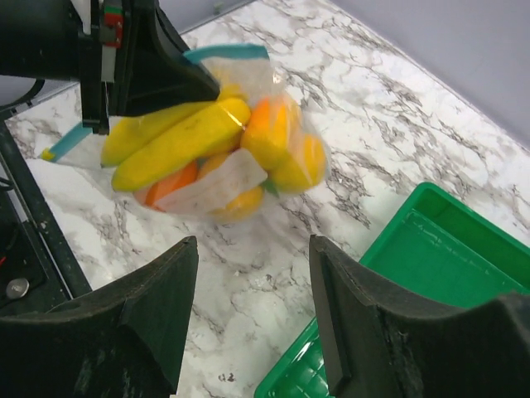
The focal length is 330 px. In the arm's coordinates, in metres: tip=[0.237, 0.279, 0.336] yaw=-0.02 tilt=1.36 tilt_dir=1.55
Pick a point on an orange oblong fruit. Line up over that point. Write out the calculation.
Orange oblong fruit: pixel (273, 126)
Where the gripper would land: (259, 328)
Offset right in the image ~ 0.014 m
Offset up in the image ~ 0.139 m
Image right, in the arm's axes = (cos(yaw), sin(yaw)) = (cos(-0.02), sin(-0.02)) = (1.000, -0.020)
Image up, in the arm's axes = (-sin(yaw), cos(yaw)) = (0.020, 1.000)
Move = offset right * image right + offset up * image up = 0.014 * (1.000, -0.020) + 0.139 * (0.020, 1.000) = (0.017, 0.139) m
Goal = tip + move = (0.237, 0.279) + (0.017, 0.139) = (0.254, 0.418) m
Distance to move = sqrt(0.017**2 + 0.139**2) = 0.140 m
Lined up before the move (within 0.02 m)? 0.140 >= 0.02, so no
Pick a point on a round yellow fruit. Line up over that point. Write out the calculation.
Round yellow fruit: pixel (301, 173)
Where the gripper would land: (259, 328)
Offset right in the image ~ 0.043 m
Offset up in the image ~ 0.130 m
Image right, in the arm's axes = (cos(yaw), sin(yaw)) = (cos(-0.02), sin(-0.02)) = (1.000, -0.020)
Image up, in the arm's axes = (-sin(yaw), cos(yaw)) = (0.020, 1.000)
Move = offset right * image right + offset up * image up = 0.043 * (1.000, -0.020) + 0.130 * (0.020, 1.000) = (0.046, 0.129) m
Goal = tip + move = (0.237, 0.279) + (0.046, 0.129) = (0.283, 0.408) m
Distance to move = sqrt(0.046**2 + 0.129**2) = 0.137 m
Lined up before the move (within 0.02 m)? 0.137 >= 0.02, so no
